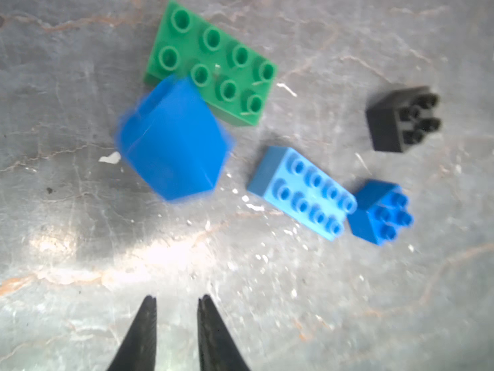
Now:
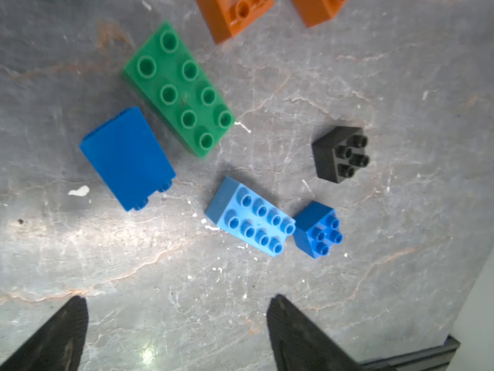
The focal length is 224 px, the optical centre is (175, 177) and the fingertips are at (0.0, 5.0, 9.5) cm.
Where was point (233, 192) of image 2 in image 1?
[281, 159]
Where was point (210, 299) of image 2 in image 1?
[254, 293]
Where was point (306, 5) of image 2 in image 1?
out of view
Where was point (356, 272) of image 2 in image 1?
[425, 270]
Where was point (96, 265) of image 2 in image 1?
[128, 244]
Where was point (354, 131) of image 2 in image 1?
[417, 91]
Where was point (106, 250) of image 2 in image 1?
[139, 227]
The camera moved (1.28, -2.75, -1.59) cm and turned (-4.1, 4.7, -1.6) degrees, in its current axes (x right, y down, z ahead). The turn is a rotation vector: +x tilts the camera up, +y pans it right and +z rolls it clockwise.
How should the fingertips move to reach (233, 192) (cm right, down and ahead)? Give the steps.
Match in image 1: (281, 159)
Lens distortion: small
Without the rotation = (281, 159) rotated by (4.1, -4.7, 1.6) degrees = (261, 146)
Disparity in y = 146 - 192 = -46 px
Pixels from centre = 146 - 177 = -31 px
Depth = (focal length * move down - pixels from centre * move ahead) / disparity = (224 * (-2.75) - (-31) * (-1.59)) / (-46) = (-616 - 49.29) / (-46) = -665.29 / (-46) = 14.5 cm
Right of the camera = (x - centre x) * depth / focal length = (233 - 175) * 14.5 / 224 = 3.8 cm
Down from the camera = (y - centre y) * depth / focal length = (192 - 177) * 14.5 / 224 = 1.0 cm
From the fingertips = (right, down, depth) - fingertips = (3.8, 1.0, 14.5) - (0.0, 5.0, 9.5) = (3.8, -4.0, 5.0) cm
Would closing now pinch that exact spot? no
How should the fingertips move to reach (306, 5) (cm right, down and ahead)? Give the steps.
Match in image 1: out of view, so can't triangulate
Depth ~ 14.4 cm
Right of the camera ~ 8.4 cm
Down from the camera ~ -10.4 cm
From the fingertips = (right, down, depth) - fingertips = (8.4, -10.4, 14.4) - (0.0, 5.0, 9.5) = (8.4, -15.4, 4.9) cm
Would closing now pinch that exact spot? no
